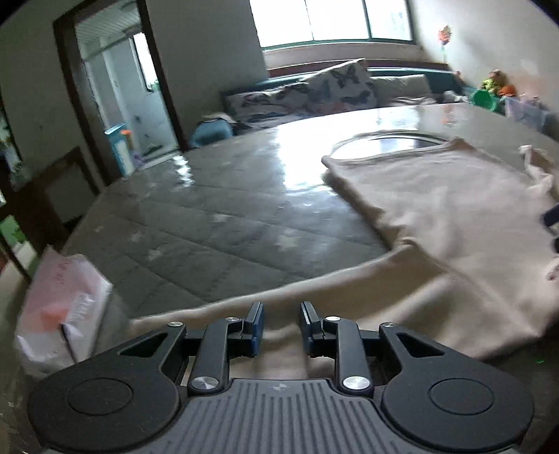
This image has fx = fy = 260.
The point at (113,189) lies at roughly 52.7 cm from the camera.
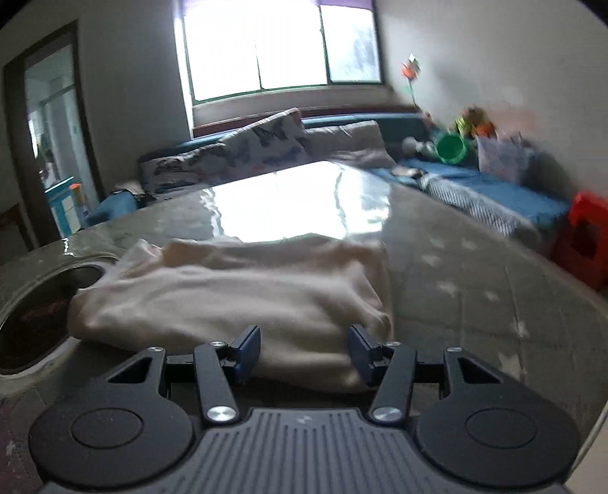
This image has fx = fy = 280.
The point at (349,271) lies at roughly 21.2 cm from the camera.
